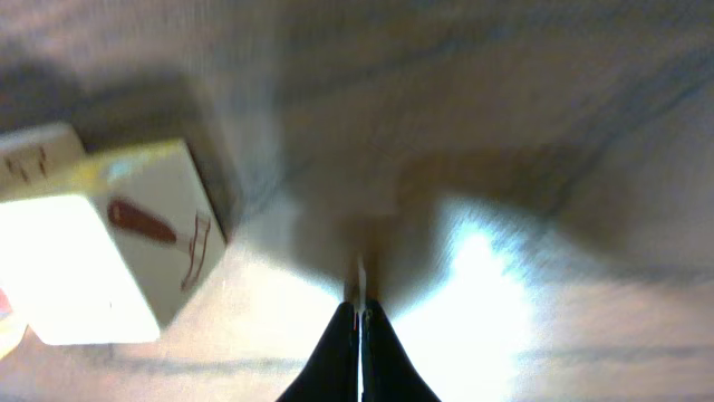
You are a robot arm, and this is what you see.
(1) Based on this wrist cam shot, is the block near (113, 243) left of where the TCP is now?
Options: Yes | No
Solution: Yes
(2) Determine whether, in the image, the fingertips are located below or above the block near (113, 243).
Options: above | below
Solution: below
